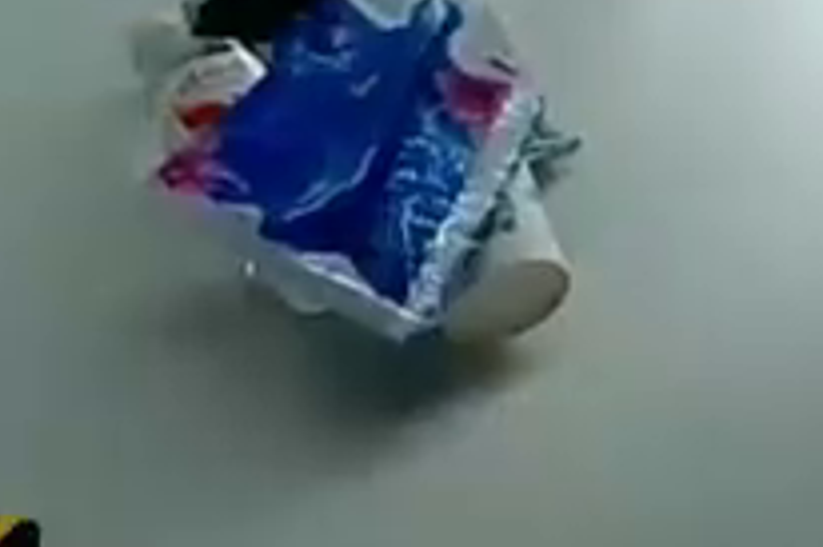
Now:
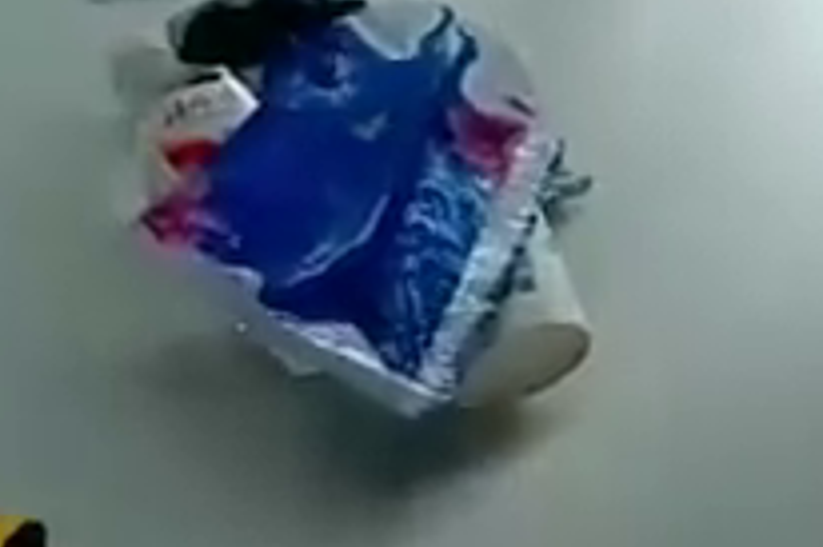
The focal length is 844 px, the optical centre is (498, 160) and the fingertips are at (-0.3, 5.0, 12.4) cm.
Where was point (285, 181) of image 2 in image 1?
[288, 135]
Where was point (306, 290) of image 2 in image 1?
[302, 225]
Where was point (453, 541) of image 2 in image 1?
[445, 466]
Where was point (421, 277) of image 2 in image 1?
[410, 218]
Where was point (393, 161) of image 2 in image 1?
[383, 116]
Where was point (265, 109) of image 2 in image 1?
[272, 76]
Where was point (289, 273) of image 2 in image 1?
[287, 210]
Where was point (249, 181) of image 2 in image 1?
[256, 137]
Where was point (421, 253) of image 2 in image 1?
[410, 198]
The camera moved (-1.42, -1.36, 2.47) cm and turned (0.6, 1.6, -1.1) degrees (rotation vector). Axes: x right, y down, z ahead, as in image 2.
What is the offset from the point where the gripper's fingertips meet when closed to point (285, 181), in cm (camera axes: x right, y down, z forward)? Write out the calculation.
In image 1: (288, 135)
Lens distortion: small
Corrected for the turn = (288, 135) rotated by (-0.6, -1.6, 1.1) degrees = (263, 139)
Parallax in y = 139 - 181 = -42 px
Pixels from centre = 139 - 160 = -21 px
Depth = (focal length * move down - pixels from centre * move ahead) / parallax = (844 * (-1.36) - (-21) * 2.47) / (-42) = (-1147.84 - (-51.87)) / (-42) = -1095.97 / (-42) = 26.1 cm
Right of the camera = (x - centre x) * depth / focal length = (285 - 498) * 26.1 / 844 = -6.6 cm
Down from the camera = (y - centre y) * depth / focal length = (181 - 160) * 26.1 / 844 = 0.6 cm
From the fingertips = (right, down, depth) - fingertips = (-6.6, 0.6, 26.1) - (-0.3, 5.0, 12.4) = (-6.3, -4.4, 13.7) cm
Between the fingers? no
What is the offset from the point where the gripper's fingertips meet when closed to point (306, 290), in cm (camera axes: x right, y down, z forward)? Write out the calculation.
In image 1: (302, 225)
Lens distortion: small
Corrected for the turn = (302, 225) rotated by (-0.6, -1.6, 1.1) degrees = (276, 230)
Parallax in y = 230 - 290 = -60 px
Pixels from centre = 230 - 160 = 70 px
Depth = (focal length * move down - pixels from centre * move ahead) / parallax = (844 * (-1.36) - 70 * 2.47) / (-60) = (-1147.84 - 172.9) / (-60) = -1320.74 / (-60) = 22.0 cm
Right of the camera = (x - centre x) * depth / focal length = (306 - 498) * 22.0 / 844 = -5.0 cm
Down from the camera = (y - centre y) * depth / focal length = (290 - 160) * 22.0 / 844 = 3.4 cm
From the fingertips = (right, down, depth) - fingertips = (-5.0, 3.4, 22.0) - (-0.3, 5.0, 12.4) = (-4.7, -1.6, 9.6) cm
Between the fingers? no
